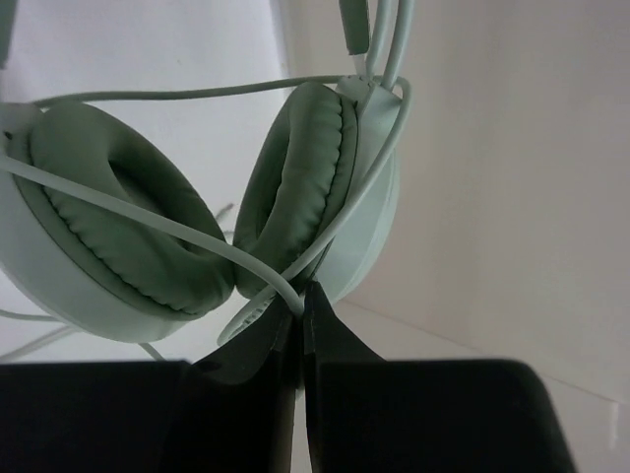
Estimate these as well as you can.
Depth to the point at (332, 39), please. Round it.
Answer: 53 centimetres
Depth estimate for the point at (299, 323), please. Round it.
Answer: 11 centimetres
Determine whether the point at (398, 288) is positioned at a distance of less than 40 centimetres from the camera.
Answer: no
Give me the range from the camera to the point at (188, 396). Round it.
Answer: 3 centimetres
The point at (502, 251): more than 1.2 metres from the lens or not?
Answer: no
